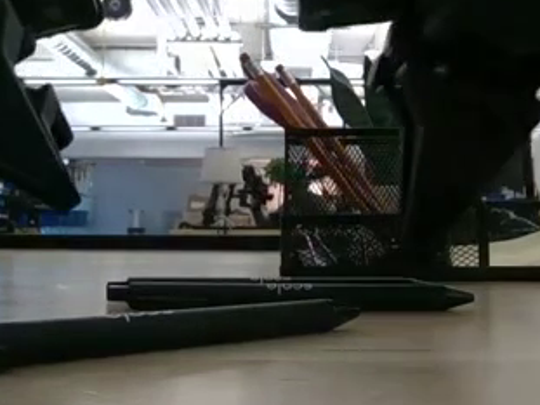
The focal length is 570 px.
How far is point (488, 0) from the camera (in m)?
0.159
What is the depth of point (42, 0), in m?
0.293
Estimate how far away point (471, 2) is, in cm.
15.9
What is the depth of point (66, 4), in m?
0.301
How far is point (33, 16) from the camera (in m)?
0.299
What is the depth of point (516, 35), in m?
0.158
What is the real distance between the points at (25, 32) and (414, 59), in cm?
20.6
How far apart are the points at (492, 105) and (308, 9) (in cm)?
8.2
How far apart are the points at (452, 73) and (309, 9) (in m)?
0.063
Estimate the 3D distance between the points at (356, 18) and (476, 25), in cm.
10.9
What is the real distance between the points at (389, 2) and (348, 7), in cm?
1.8
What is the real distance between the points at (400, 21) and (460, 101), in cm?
6.1
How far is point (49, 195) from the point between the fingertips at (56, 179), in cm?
1.4
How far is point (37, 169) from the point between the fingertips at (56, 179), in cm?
1.7
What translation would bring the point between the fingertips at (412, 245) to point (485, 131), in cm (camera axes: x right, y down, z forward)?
2.4, -5.0, -2.4
